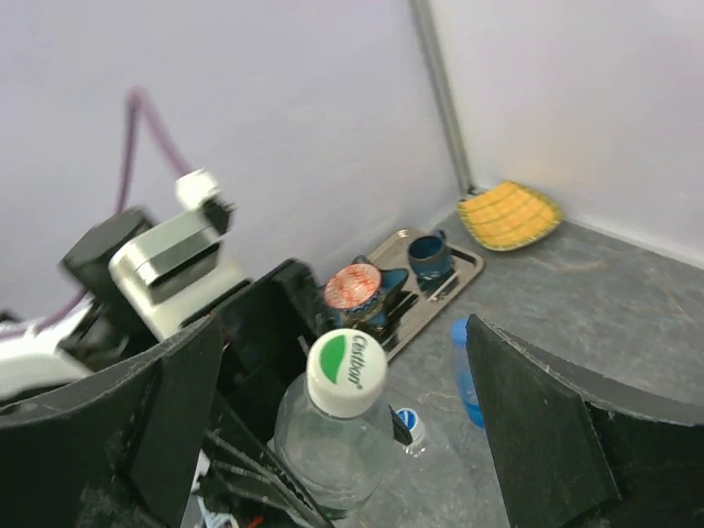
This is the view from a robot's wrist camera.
<question>Which way would a fan aimed from the white-and-green Cestbon cap at (345, 371) at the blue cap at (458, 329) push the air, right or left as seen by the camera?</question>
<answer>right</answer>
<question>If you numbered the blue cap at (458, 329) and the white-and-green Cestbon cap at (345, 371) from right to left, which would get number 1: the white-and-green Cestbon cap at (345, 371) or the blue cap at (458, 329)?</question>
<answer>the blue cap</answer>
